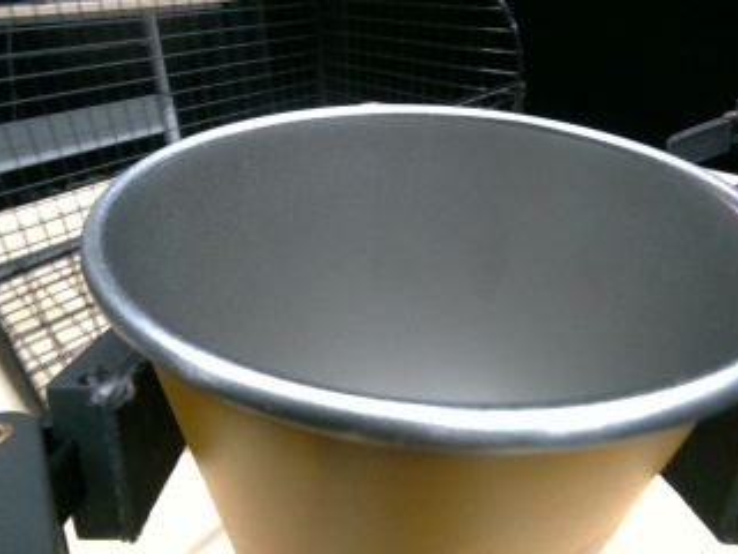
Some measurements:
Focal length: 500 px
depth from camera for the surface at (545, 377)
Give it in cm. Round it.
11 centimeters
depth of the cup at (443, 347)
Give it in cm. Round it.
13 centimeters
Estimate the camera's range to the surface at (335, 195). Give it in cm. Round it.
12 centimeters
